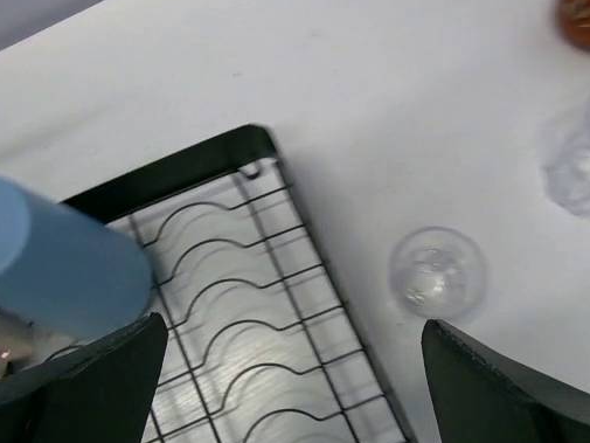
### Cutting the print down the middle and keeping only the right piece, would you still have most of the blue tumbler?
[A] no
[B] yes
[A]

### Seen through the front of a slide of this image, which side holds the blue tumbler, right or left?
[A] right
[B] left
[B]

